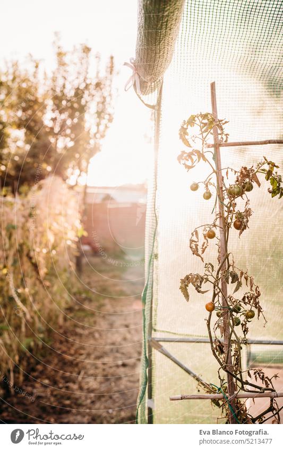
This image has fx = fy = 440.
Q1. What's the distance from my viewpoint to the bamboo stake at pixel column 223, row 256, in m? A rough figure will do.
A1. 1.4 metres.

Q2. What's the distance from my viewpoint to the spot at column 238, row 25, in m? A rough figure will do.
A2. 1.5 metres.

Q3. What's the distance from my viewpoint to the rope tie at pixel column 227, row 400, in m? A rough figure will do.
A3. 1.4 metres.

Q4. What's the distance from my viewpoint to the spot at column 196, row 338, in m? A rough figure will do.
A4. 1.8 metres.

